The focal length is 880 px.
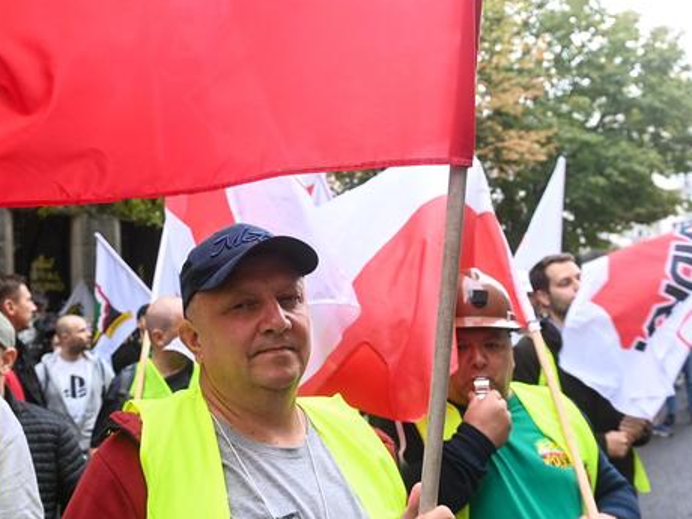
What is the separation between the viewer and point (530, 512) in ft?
7.95

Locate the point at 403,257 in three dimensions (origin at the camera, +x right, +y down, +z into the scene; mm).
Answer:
(218, -5, 3311)

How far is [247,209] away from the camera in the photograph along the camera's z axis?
12.0ft

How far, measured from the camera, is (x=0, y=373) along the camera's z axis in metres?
3.35

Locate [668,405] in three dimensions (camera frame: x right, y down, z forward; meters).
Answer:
(4.51, 2.04, 12.36)

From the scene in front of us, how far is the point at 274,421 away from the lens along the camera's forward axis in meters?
2.04

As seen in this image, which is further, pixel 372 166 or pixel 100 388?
pixel 100 388

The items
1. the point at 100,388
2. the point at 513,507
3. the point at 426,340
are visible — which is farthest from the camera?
the point at 100,388

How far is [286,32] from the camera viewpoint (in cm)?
193

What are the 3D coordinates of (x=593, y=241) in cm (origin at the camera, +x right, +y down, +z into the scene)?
(718, -52, 2569)

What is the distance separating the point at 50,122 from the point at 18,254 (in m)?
15.9

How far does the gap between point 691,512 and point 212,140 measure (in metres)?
6.85

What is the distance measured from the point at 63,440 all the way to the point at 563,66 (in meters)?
22.5

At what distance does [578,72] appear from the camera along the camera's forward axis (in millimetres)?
23819

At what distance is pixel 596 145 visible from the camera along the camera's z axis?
2294cm

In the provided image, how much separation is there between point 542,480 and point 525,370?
1512mm

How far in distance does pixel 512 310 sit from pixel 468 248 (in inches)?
11.0

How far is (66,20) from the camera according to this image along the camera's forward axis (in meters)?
1.95

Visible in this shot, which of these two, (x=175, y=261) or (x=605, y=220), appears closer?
(x=175, y=261)

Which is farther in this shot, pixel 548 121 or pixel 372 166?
pixel 548 121

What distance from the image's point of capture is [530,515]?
7.93 ft

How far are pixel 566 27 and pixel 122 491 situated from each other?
23.7 m

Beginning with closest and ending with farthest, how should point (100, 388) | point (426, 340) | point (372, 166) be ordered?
1. point (372, 166)
2. point (426, 340)
3. point (100, 388)
